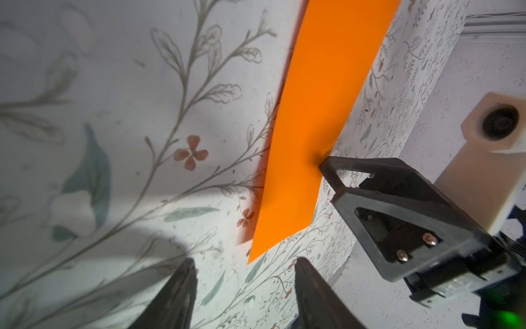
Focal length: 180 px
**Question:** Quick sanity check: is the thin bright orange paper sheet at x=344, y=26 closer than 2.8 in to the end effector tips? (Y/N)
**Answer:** N.

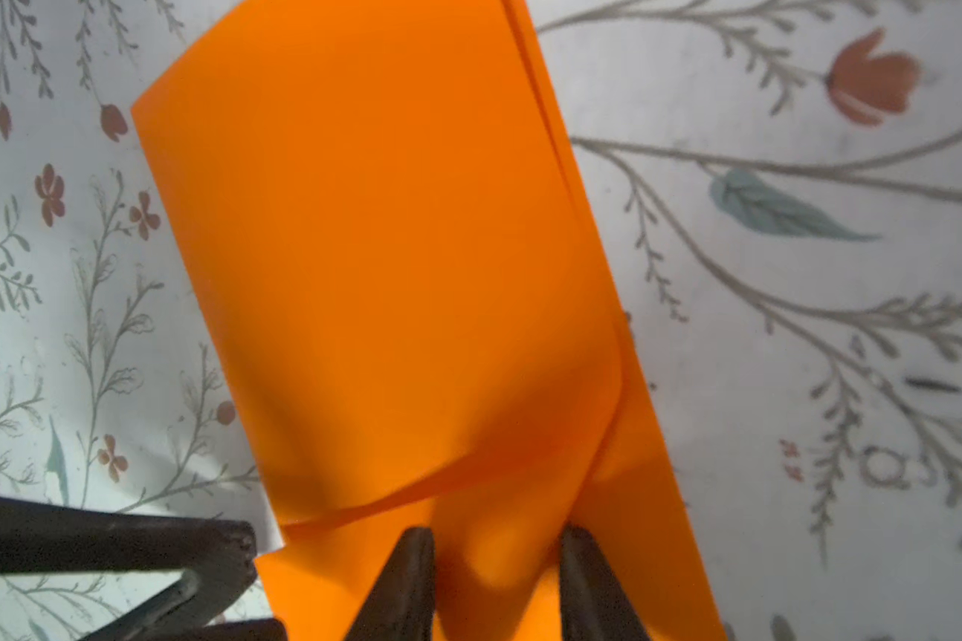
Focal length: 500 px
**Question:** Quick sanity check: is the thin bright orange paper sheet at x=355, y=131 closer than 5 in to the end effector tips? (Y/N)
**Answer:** Y.

